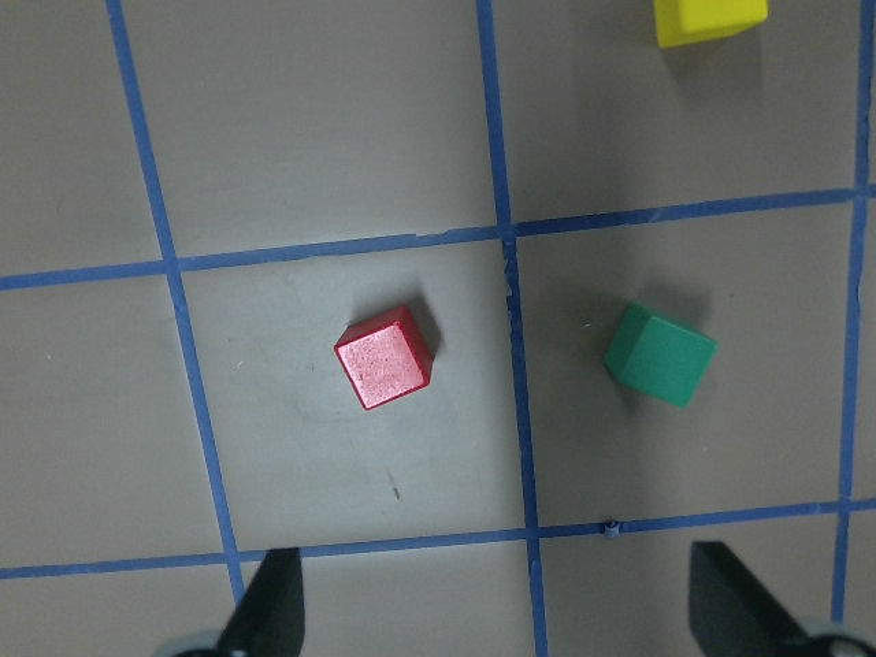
Would the green cube at (659, 356) go between two walls 1 inch apart?
A. No B. Yes
Answer: A
